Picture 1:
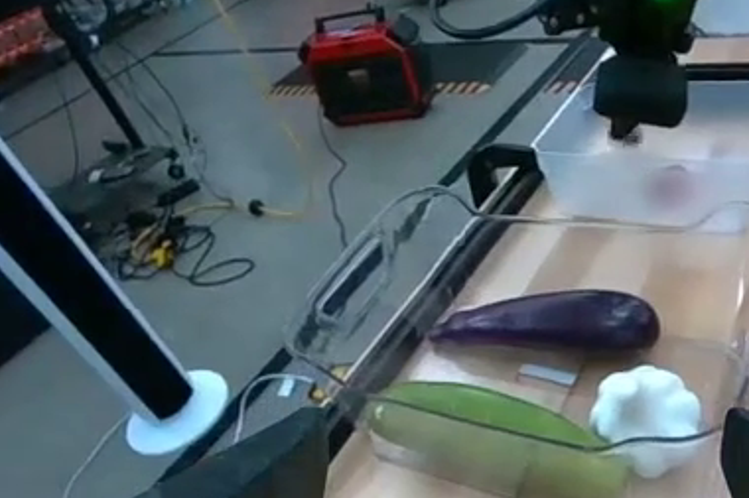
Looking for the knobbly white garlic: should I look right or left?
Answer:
right
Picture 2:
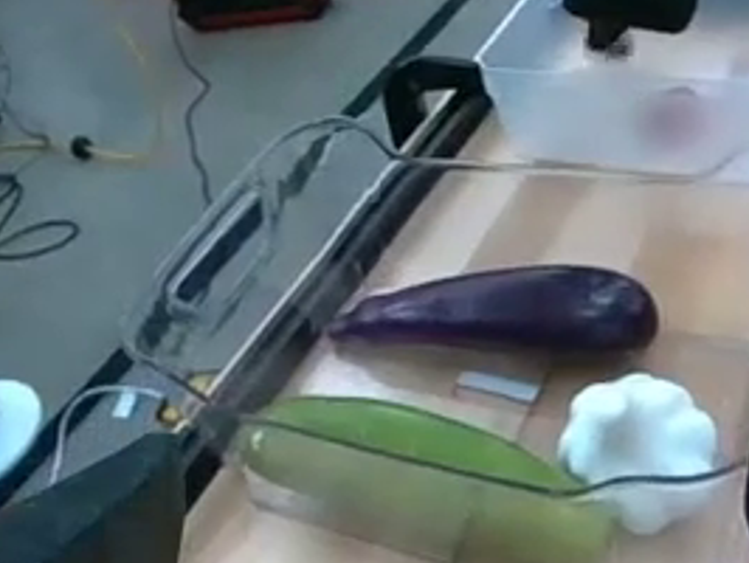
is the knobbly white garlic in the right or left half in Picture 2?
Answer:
right
